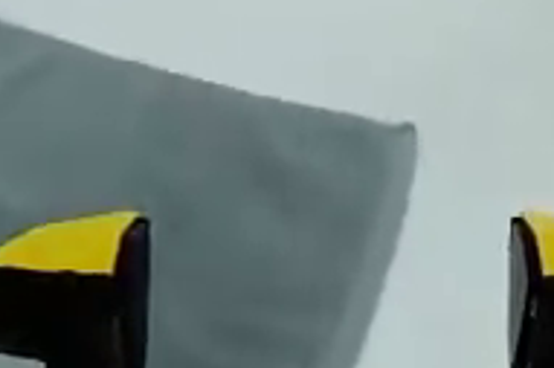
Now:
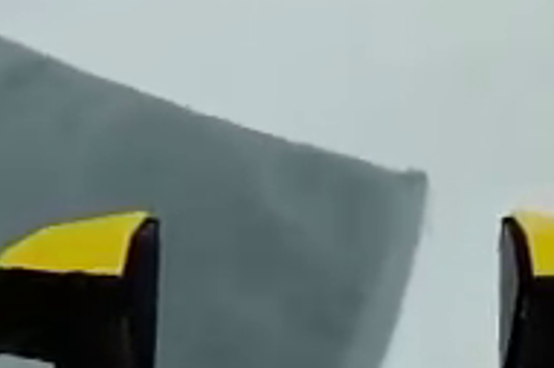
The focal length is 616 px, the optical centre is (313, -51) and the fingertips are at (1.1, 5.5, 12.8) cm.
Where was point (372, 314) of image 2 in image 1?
[372, 242]
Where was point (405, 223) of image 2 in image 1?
[400, 166]
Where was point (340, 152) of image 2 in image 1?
[338, 110]
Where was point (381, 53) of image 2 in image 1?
[372, 36]
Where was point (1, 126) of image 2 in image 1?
[41, 100]
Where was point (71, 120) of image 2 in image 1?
[99, 93]
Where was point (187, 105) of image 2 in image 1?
[198, 78]
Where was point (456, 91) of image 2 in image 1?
[439, 66]
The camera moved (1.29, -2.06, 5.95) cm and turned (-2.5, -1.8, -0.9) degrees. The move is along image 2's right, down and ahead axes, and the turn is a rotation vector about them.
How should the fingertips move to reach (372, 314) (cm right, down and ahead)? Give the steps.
Same point in image 1: (372, 242)
Lens distortion: too large to triangulate
Estimated depth ~ 20.7 cm
Right of the camera ~ 2.3 cm
Down from the camera ~ 14.1 cm
Offset = (right, down, depth) - fingertips = (2.3, 14.1, 20.7) - (1.1, 5.5, 12.8) = (1.2, 8.6, 7.9) cm
Would closing now pinch that exact spot? no
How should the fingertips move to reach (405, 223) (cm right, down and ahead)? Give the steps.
Same point in image 1: (400, 166)
Lens distortion: too large to triangulate
Estimated depth ~ 25.1 cm
Right of the camera ~ 4.1 cm
Down from the camera ~ 12.1 cm
Offset = (right, down, depth) - fingertips = (4.1, 12.1, 25.1) - (1.1, 5.5, 12.8) = (3.0, 6.6, 12.3) cm
Would closing now pinch that exact spot? no
